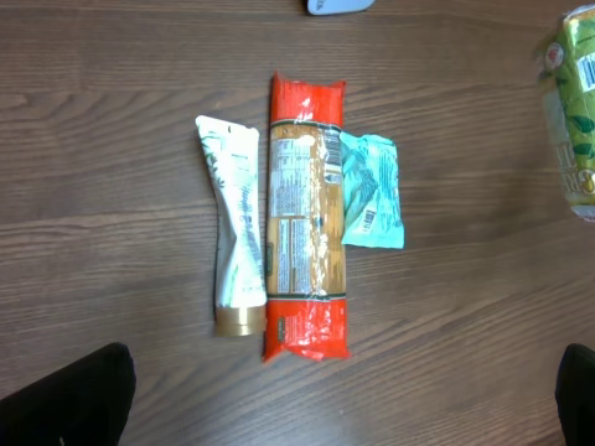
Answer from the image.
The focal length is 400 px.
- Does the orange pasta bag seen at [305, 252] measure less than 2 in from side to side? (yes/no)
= no
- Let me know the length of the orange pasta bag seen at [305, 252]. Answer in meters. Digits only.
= 0.286
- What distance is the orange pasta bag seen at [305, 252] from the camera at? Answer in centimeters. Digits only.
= 40.6
